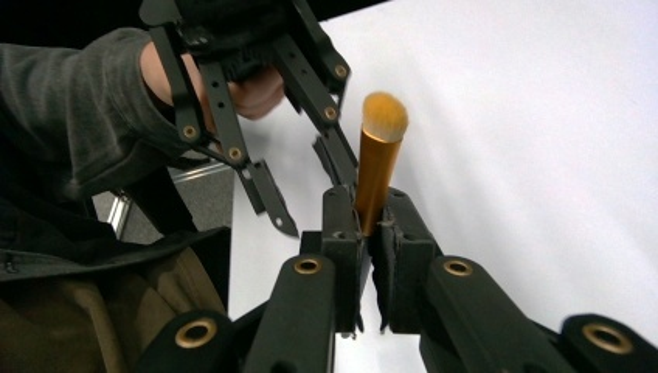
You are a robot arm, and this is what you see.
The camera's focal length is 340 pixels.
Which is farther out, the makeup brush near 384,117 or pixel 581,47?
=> Pixel 581,47
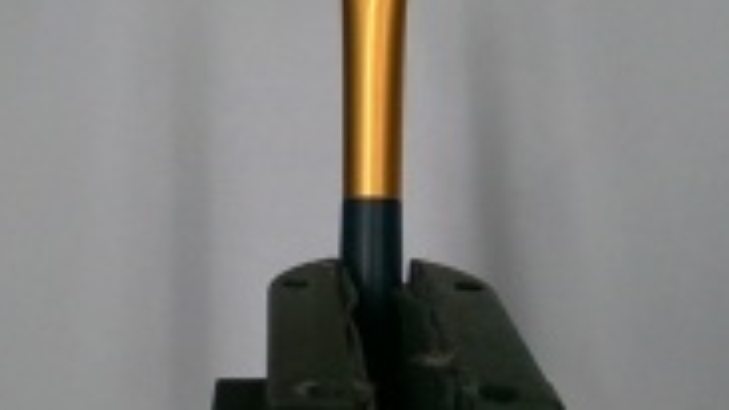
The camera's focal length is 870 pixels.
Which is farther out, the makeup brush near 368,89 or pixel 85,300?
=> Pixel 85,300
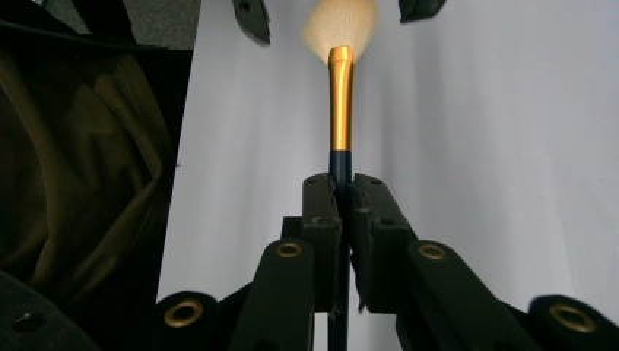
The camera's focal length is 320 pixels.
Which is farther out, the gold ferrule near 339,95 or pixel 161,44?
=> Pixel 161,44
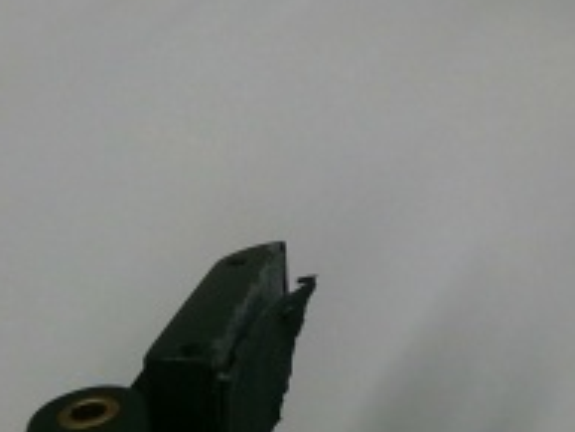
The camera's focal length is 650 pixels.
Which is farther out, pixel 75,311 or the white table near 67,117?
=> The white table near 67,117
